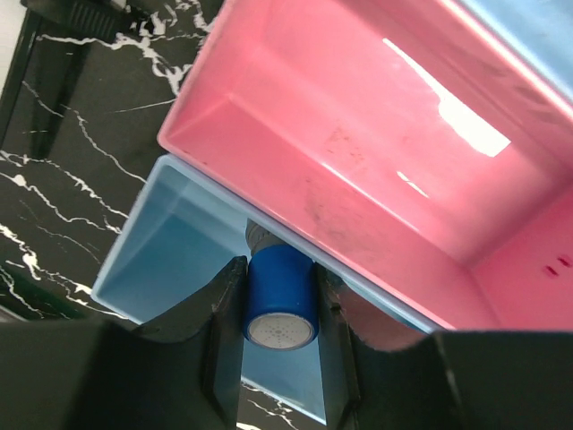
### What's the range from the camera to the spot at pixel (x=463, y=295)?
0.158 metres

### Measure the straight-line distance from the spot at pixel (x=435, y=151) to the spot at pixel (x=240, y=78).
0.097 metres

### What is the depth value of the spot at pixel (x=460, y=188)?
0.171 metres

### Is the separation between the spot at pixel (x=19, y=55) and the camera under 0.22 metres? Write 1 for yes and 0 for no.
1

